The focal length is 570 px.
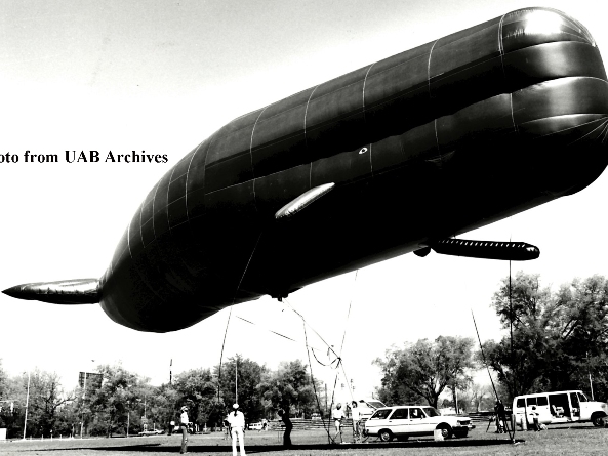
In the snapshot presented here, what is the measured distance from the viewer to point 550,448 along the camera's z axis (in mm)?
16795

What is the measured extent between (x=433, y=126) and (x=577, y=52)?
3328 millimetres

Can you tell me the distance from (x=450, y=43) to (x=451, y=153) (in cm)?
258

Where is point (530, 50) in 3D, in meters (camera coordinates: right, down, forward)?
(4.79, -3.75, 12.12)

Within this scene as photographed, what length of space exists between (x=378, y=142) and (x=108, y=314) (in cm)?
1673

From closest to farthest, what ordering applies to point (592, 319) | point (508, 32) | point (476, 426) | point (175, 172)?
point (508, 32) → point (175, 172) → point (476, 426) → point (592, 319)

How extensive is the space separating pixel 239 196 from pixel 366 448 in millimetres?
10150

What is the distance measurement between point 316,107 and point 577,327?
172 feet

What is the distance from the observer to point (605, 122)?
40.0ft

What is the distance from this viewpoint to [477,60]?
1255 cm

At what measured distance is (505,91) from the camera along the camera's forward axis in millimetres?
12419

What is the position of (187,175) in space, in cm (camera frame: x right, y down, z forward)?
(-361, -161, 1758)

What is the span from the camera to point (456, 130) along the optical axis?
12.9m

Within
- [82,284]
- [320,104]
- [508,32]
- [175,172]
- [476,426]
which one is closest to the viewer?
[508,32]

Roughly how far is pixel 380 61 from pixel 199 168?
20.3ft

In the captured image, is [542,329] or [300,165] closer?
[300,165]

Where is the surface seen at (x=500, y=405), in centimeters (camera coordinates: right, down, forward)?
(877, 790, 2553)

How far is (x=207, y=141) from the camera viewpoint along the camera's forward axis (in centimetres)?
1774

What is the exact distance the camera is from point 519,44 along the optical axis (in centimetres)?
1218

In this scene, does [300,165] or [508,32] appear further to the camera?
[300,165]

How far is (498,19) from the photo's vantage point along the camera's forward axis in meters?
12.9

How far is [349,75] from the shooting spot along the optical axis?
15.0 m

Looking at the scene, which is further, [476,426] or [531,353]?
[531,353]
